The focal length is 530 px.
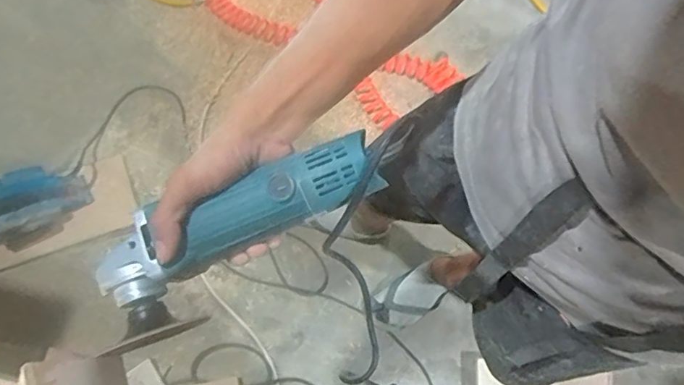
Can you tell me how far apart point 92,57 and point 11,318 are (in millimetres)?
737

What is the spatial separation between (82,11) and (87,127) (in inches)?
14.54

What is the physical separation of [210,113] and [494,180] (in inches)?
45.88

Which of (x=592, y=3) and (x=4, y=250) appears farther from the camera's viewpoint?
(x=4, y=250)

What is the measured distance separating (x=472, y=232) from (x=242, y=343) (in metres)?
0.921

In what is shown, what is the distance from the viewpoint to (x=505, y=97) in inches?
17.85

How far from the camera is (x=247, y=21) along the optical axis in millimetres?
1551

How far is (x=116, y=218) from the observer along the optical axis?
139.8 centimetres

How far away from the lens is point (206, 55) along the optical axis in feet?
4.974

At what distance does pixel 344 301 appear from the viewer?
1.350 metres

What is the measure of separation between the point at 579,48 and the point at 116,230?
50.93 inches

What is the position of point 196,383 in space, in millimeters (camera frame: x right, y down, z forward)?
(-340, 445, 1241)

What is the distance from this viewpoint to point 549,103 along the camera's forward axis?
1.261 feet

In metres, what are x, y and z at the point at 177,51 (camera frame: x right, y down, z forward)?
(-0.470, -0.403, 1.511)

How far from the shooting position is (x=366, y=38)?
0.416 metres

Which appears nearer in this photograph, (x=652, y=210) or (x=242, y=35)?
(x=652, y=210)

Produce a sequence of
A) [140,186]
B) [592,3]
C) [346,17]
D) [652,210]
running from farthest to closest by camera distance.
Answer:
[140,186], [346,17], [592,3], [652,210]

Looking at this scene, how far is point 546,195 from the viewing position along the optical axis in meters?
0.391

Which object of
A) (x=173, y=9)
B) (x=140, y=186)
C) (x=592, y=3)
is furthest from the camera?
(x=173, y=9)

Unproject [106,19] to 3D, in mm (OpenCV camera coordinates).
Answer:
(-694, -509, 1554)

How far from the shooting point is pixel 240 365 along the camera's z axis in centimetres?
127.6

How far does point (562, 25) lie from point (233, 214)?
0.281m

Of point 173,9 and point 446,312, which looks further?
point 173,9
